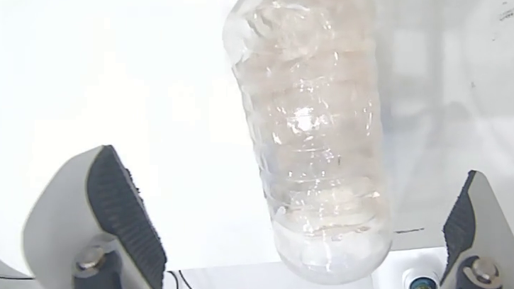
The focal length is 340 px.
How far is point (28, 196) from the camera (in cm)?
25.7
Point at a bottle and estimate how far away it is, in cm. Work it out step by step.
Position in the image: (309, 97)
Endpoints: (238, 84), (376, 73)
Apparent span = √((376 − 238)² + (84 − 73)²) = 138 px
Actual span ≈ 6.1 cm
Distance from the camera = focal length × actual span ÷ apparent span = 340 × 6.1 ÷ 138 = 15.0 cm
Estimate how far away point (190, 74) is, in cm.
19.8
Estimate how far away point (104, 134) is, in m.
0.224
